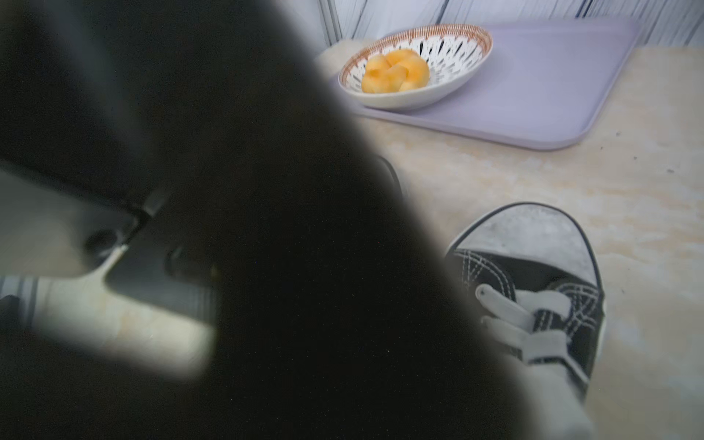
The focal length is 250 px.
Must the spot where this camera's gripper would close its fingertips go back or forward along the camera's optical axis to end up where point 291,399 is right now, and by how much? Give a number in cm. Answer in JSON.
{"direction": "back", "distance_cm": 2.6}

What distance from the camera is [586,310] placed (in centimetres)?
11.4

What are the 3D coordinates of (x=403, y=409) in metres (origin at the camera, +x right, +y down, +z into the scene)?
(0.016, 0.048, 0.071)

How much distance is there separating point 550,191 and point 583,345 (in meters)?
0.127

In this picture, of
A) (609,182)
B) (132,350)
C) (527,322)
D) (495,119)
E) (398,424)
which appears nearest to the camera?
(398,424)

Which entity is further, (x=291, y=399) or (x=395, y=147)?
(x=395, y=147)

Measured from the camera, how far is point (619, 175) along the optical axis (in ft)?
0.608

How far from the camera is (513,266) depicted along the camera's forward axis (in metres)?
0.135

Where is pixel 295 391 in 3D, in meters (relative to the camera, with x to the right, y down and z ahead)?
(-0.015, 0.043, 0.070)

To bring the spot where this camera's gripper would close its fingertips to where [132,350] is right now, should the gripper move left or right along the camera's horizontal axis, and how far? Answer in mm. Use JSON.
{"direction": "left", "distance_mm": 184}

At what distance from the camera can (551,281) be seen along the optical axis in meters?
0.126

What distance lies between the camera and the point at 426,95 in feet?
0.911

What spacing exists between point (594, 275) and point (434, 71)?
30.4cm

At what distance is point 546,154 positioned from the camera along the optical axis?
0.214 meters

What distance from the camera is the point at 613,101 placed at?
226mm

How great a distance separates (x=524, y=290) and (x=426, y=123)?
204 millimetres

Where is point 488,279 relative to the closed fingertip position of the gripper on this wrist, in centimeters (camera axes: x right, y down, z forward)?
(7.8, -2.5, 4.1)

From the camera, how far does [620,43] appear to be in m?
0.264

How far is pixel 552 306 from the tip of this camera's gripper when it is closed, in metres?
0.101

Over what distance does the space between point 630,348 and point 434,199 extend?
141 mm

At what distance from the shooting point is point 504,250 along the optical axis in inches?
5.59

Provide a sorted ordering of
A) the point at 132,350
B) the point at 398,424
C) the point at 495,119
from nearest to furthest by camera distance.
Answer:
1. the point at 398,424
2. the point at 132,350
3. the point at 495,119

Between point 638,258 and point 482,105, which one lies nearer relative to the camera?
point 638,258

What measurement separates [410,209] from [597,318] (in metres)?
0.133

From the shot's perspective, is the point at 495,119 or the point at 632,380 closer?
the point at 632,380

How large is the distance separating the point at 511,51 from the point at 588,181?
8.70 inches

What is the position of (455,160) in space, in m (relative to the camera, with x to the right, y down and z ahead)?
(0.104, -0.062, 0.237)
